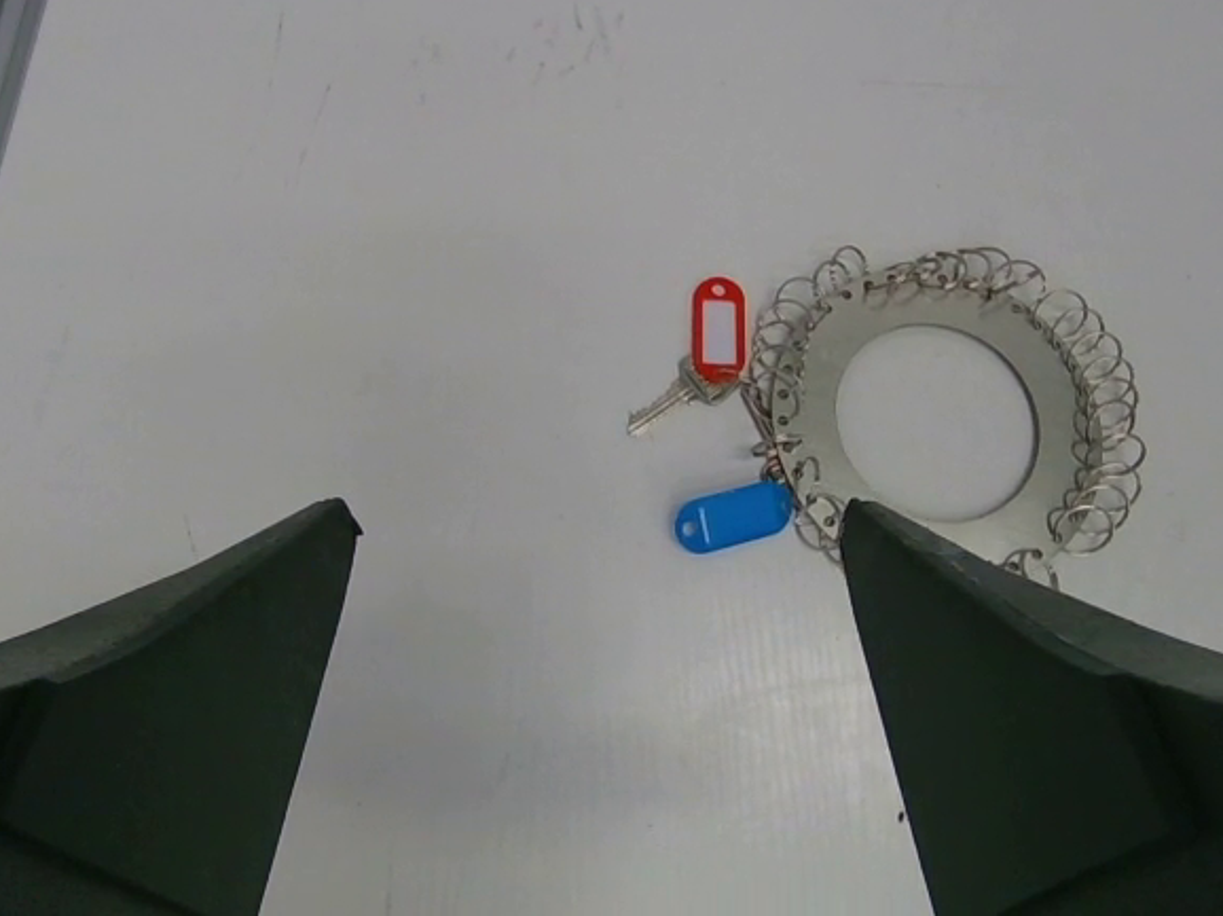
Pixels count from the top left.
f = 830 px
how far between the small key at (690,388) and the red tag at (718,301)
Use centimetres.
Just about 4.1 cm.
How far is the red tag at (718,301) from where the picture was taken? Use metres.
I'd estimate 0.355 m.
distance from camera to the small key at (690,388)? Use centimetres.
I'd say 34.4 cm.
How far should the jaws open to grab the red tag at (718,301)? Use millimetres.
Something like 22 mm.
